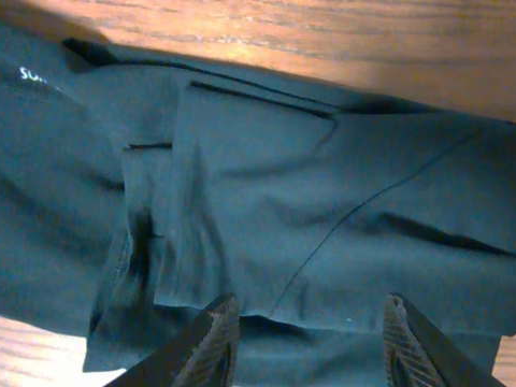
**Along the approach direction, how far must the gripper still advance to reach the black fabric located at (x=187, y=181)?
(1) 0.157 m
(2) 0.112 m**
2

**The gripper needs to line up with the black fabric located at (x=187, y=181); what side-to-side move does that take?
(1) left by 0.072 m
(2) right by 0.072 m**
1

